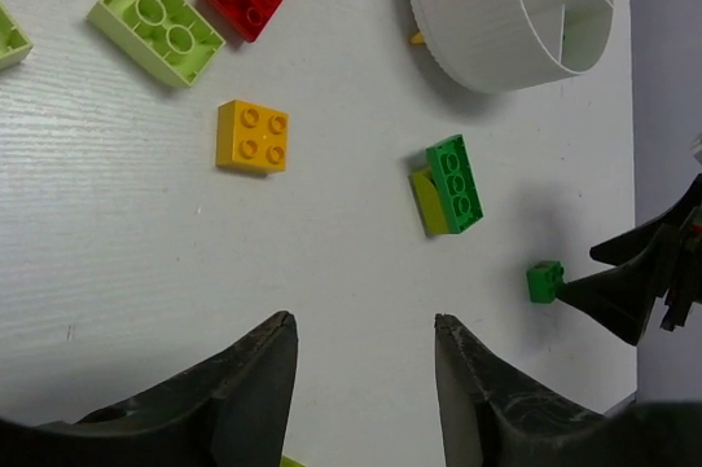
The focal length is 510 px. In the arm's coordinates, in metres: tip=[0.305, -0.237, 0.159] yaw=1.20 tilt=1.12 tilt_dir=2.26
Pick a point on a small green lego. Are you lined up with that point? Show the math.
Small green lego: pixel (152, 23)
Where the gripper would land if lowered vertically: (164, 305)
Gap right in the picture ≈ -0.018 m
Gap up in the picture ≈ 0.127 m
Picture right, in the arm's axes = (cos(yaw), sin(yaw)) = (cos(1.20), sin(1.20)) = (0.362, 0.932)
Picture up, in the arm's axes = (-sin(yaw), cos(yaw)) = (-0.932, 0.362)
Move = gap right × picture right + gap up × picture up = -0.018 × (0.362, 0.932) + 0.127 × (-0.932, 0.362) = (-0.125, 0.029) m
Target = tip + move = (0.305, -0.237) + (-0.125, 0.029) = (0.180, -0.208) m
Length of the move = √((-0.125)² + 0.029²) = 0.128 m
Lined up (within 0.02 m)? 0.128 ≥ 0.02, so no
